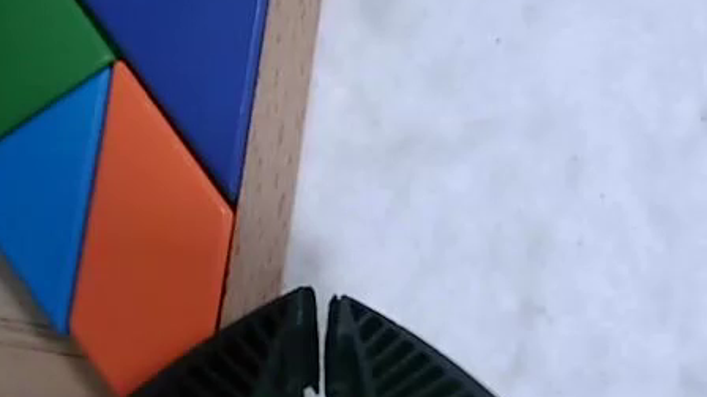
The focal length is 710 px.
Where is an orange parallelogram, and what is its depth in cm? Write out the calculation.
Pixel: (150, 240)
Opposite edges: (87, 224), (229, 248)
Span in the image = √((229 - 87)² + (248 - 224)²) = 144 px
Real span ≈ 2.6 cm
Distance from the camera = focal length × real span / span in the image = 710 × 2.6 / 144 = 12.8 cm
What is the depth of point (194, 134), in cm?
13.5
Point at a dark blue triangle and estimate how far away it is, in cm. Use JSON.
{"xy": [169, 24], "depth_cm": 13.6}
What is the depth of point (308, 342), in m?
0.123
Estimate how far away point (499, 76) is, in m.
0.145
